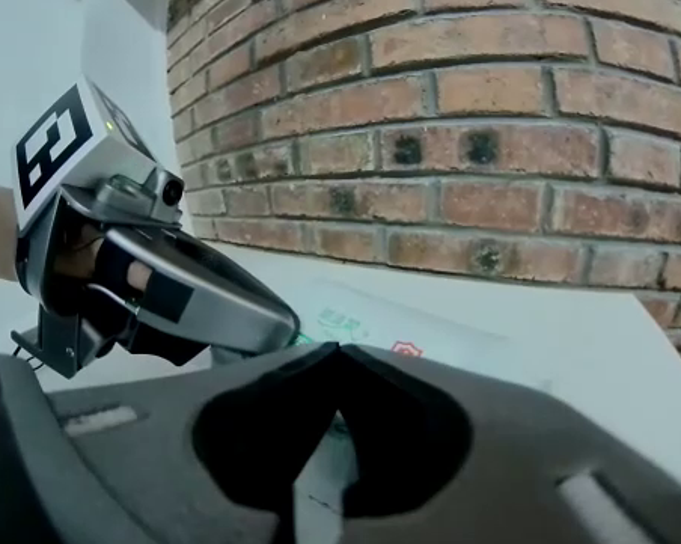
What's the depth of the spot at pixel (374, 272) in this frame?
31 cm
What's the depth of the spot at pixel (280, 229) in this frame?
36 cm
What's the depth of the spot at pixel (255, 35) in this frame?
22 cm
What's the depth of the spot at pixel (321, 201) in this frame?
30 cm
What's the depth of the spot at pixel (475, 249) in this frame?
24 cm
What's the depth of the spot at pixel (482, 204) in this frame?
21 cm
